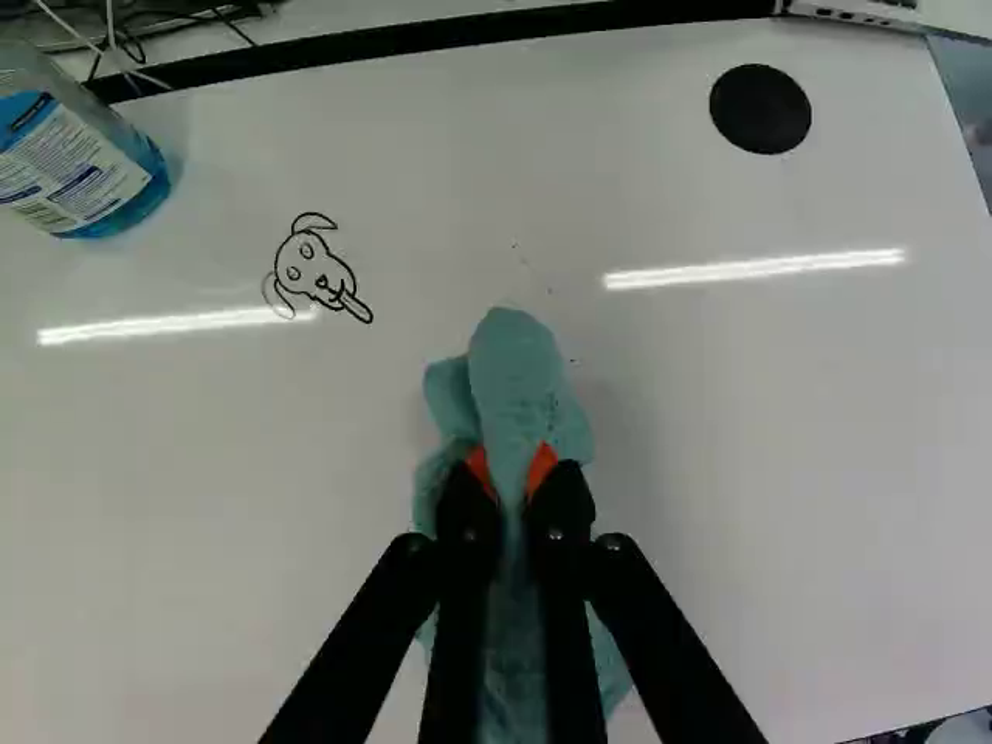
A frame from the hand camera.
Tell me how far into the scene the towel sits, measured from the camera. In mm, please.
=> 166
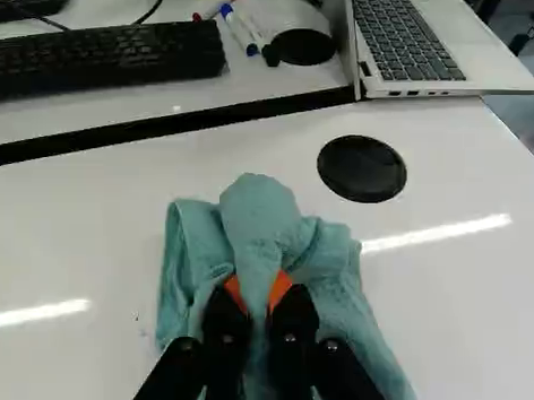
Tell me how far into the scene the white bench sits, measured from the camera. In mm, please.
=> 244
